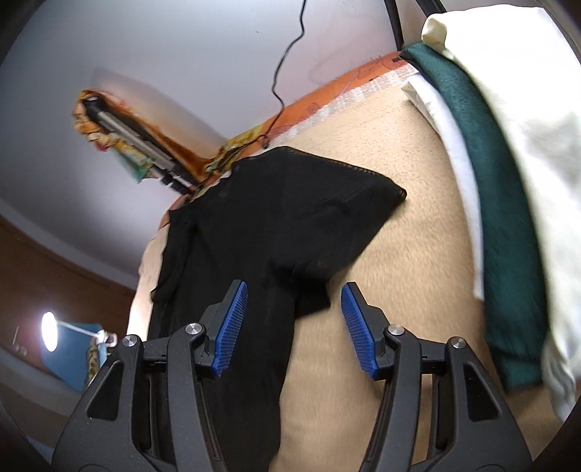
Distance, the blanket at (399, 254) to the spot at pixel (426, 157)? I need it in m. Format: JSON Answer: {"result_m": 0.073}
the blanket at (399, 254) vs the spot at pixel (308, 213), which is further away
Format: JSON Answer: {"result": "spot at pixel (308, 213)"}
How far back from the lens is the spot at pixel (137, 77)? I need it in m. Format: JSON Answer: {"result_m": 0.230}
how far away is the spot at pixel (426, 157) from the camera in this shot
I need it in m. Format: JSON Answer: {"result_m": 0.131}
